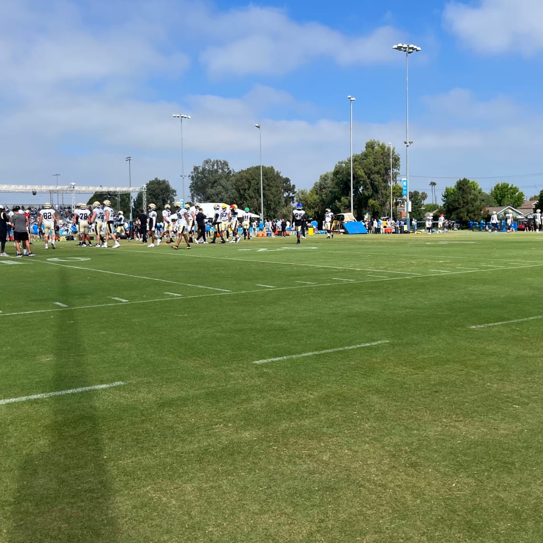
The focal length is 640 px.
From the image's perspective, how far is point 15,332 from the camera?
844 centimetres

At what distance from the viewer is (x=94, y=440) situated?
4397 millimetres

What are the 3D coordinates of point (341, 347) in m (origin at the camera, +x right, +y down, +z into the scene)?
(0.79, 0.86, 7.17)

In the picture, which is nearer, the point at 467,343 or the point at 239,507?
the point at 239,507

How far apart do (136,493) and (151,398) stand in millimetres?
1795

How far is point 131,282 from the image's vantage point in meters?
14.5

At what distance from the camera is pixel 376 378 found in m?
5.86

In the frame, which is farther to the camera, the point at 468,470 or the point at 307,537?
the point at 468,470

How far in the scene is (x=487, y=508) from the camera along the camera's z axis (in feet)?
11.0

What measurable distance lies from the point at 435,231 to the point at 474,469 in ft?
198

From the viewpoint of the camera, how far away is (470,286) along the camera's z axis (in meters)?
12.8

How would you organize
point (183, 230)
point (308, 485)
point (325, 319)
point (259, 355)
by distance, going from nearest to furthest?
point (308, 485)
point (259, 355)
point (325, 319)
point (183, 230)

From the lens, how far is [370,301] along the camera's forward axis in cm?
1078

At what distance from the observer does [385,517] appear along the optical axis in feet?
10.8

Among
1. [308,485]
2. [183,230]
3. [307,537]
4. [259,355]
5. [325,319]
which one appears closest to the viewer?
[307,537]

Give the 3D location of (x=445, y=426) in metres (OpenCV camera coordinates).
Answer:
(1.24, 1.11, 4.57)

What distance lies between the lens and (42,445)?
14.2ft

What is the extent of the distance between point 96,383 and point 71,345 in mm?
1865

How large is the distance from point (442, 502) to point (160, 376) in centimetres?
327

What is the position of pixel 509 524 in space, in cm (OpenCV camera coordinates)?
(119, 126, 319)

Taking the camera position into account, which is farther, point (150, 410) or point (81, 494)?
point (150, 410)

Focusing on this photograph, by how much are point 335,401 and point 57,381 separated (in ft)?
8.50

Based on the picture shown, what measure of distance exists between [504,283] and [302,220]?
22173mm
